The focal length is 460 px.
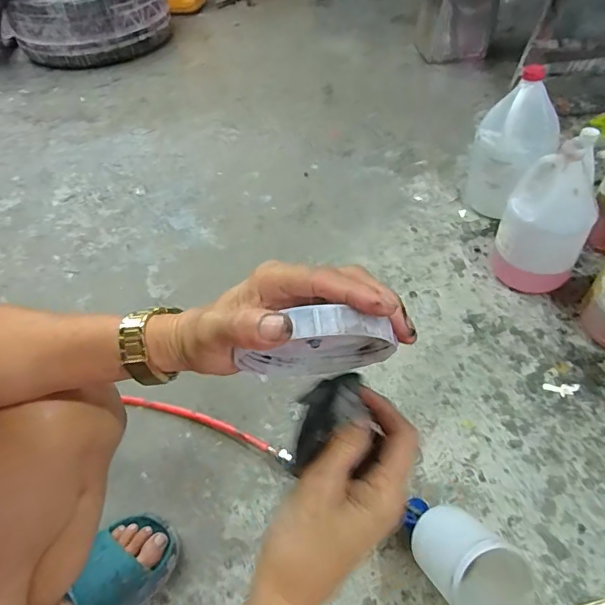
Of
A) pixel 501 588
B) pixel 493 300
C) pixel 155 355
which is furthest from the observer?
pixel 493 300

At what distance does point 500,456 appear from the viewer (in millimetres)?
711

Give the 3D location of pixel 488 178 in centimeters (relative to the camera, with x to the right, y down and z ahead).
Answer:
(41.1, -27.3, 100.6)

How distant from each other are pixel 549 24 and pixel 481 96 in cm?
25.1

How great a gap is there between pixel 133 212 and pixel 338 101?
791 millimetres

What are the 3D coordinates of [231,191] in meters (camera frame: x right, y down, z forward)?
(-0.190, -0.297, 1.216)

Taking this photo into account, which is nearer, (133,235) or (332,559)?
(332,559)

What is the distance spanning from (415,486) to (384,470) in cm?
47.7

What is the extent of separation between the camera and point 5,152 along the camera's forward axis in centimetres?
139.7

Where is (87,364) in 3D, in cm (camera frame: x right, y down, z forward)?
(-14.9, 4.2, 31.8)

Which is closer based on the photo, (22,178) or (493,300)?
(493,300)

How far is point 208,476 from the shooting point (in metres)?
0.724

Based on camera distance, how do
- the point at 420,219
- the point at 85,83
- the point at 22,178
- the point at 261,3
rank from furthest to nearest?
the point at 261,3 > the point at 85,83 > the point at 22,178 > the point at 420,219

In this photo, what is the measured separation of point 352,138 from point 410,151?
0.587 feet

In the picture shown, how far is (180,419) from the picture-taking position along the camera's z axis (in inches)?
31.31

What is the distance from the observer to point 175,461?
74.8 cm

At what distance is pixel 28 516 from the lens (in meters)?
0.346

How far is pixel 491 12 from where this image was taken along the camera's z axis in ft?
5.097

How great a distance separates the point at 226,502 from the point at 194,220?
70.4cm

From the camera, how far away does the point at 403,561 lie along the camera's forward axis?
63.3 cm

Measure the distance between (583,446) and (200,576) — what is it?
603 mm

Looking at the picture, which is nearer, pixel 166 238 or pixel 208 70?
pixel 166 238

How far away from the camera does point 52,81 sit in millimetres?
1723
